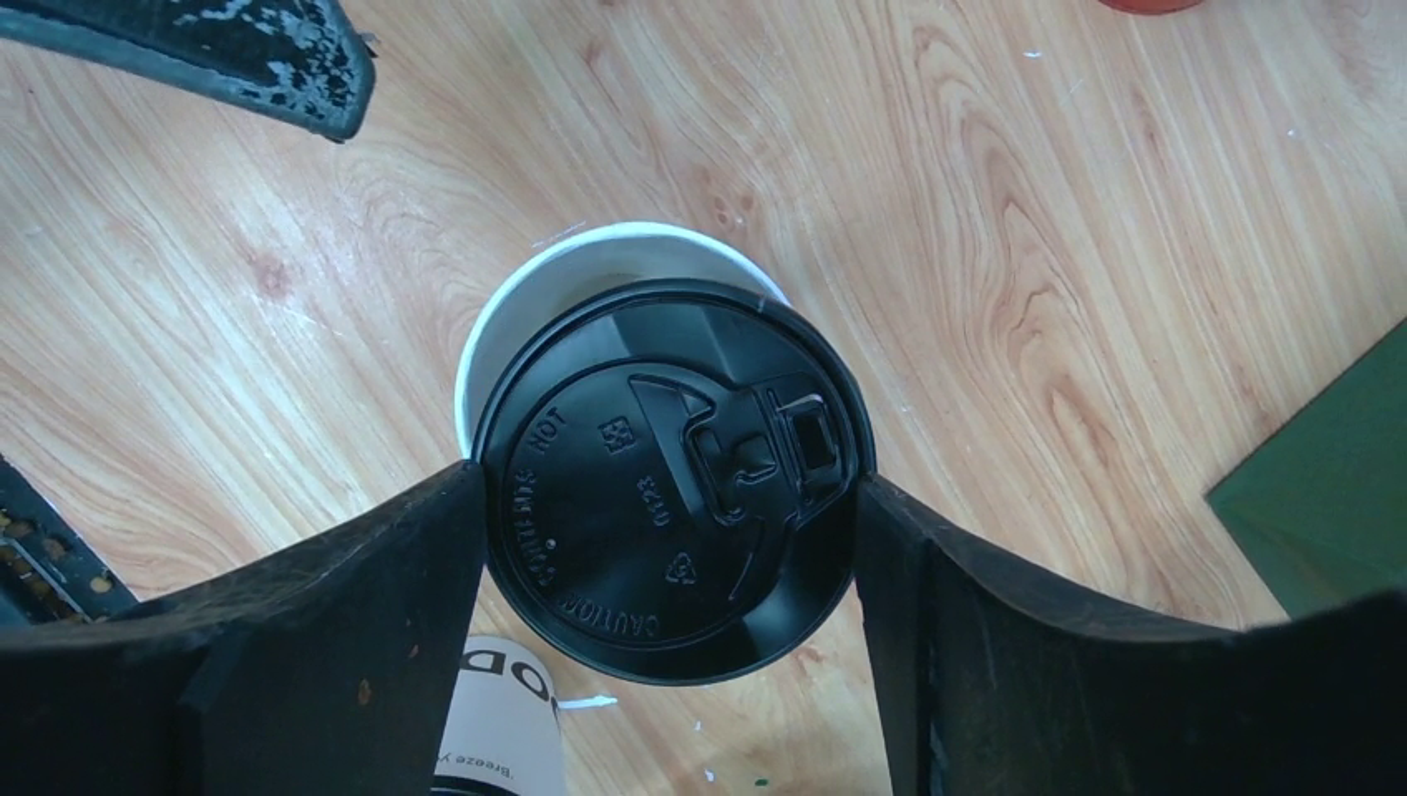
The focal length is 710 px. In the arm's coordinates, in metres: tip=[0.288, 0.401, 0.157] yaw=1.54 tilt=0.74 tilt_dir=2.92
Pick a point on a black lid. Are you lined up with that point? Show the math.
Black lid: at (676, 443)
Spot straight below the gripper: (668, 480)
Gap right in the image ≈ 0.001 m
Gap up in the image ≈ 0.010 m
Image right, in the arm's axes = (cos(yaw), sin(yaw)) = (cos(1.54), sin(1.54)) = (0.031, 1.000)
Image up, in the arm's axes = (-sin(yaw), cos(yaw)) = (-1.000, 0.031)
Move = gap right × image right + gap up × image up = 0.001 × (0.031, 1.000) + 0.010 × (-1.000, 0.031) = (-0.010, 0.001) m
Goal = tip + move = (0.288, 0.401) + (-0.010, 0.001) = (0.278, 0.402) m
Length of the move = √((-0.010)² + 0.001²) = 0.010 m
Lined up (within 0.02 m)? 0.010 < 0.02, so yes
